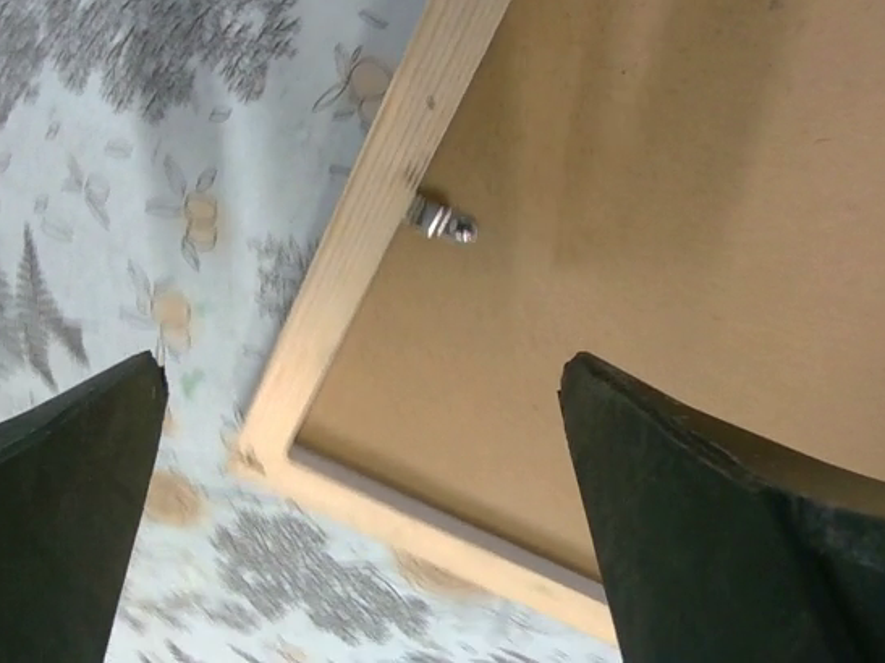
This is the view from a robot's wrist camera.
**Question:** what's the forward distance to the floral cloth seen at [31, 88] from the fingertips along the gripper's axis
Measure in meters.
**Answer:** Around 0.079 m

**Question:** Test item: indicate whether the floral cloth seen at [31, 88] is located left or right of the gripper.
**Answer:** Left

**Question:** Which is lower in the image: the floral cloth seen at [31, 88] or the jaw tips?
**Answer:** The jaw tips

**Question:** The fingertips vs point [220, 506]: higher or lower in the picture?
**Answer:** Higher

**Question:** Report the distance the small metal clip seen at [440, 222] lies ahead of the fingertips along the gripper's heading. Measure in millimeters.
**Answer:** Around 41 mm

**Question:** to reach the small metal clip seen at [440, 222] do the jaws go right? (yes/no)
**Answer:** Yes

